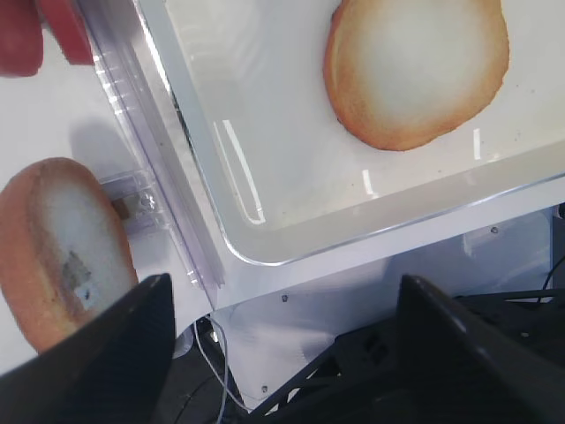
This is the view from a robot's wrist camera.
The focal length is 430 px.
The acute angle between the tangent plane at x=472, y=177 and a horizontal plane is 67°.
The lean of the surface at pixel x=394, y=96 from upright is 87°.
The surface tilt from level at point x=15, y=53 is 69°.
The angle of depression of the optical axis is 63°.
